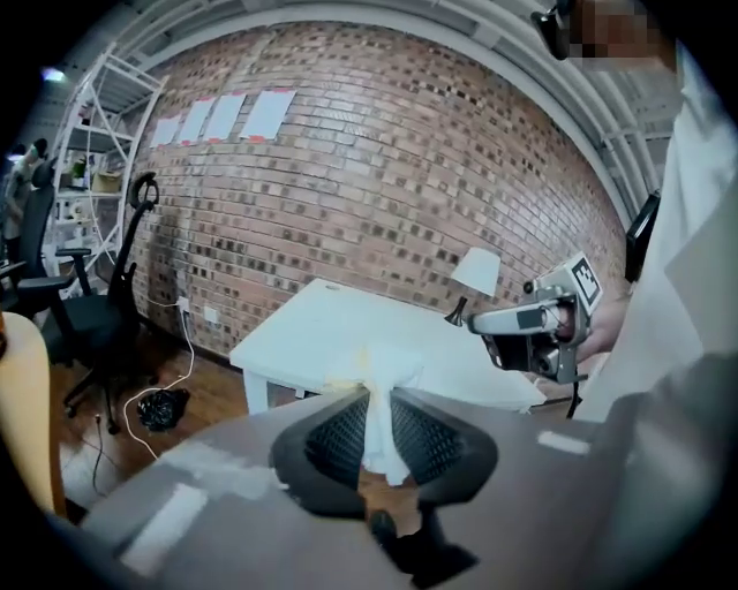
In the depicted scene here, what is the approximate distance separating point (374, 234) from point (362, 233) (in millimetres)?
53

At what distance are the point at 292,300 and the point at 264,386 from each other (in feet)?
0.895

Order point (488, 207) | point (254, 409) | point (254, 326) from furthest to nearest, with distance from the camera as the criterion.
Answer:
1. point (254, 326)
2. point (488, 207)
3. point (254, 409)

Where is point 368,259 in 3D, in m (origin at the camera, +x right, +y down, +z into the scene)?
(-0.029, -0.190, 0.802)

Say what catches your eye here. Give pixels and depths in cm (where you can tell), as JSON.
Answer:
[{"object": "crumpled white tissue", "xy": [386, 376]}, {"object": "white table", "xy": [333, 327], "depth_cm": 43.4}]

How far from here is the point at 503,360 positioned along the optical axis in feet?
0.686

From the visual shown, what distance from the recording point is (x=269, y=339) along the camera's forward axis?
0.310 metres

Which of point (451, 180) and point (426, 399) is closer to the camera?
point (426, 399)

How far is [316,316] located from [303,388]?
0.222m

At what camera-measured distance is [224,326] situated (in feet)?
2.778

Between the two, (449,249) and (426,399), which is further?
(449,249)

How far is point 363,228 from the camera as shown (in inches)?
29.76

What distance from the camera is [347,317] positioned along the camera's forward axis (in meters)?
0.511

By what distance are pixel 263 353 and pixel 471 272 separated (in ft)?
2.476

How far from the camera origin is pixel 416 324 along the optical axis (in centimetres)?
63.4

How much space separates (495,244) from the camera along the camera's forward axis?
2.661 ft

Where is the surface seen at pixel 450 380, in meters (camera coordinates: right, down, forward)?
(0.171, 0.183, 0.358)

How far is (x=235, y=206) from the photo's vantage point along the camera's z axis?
66.7 centimetres
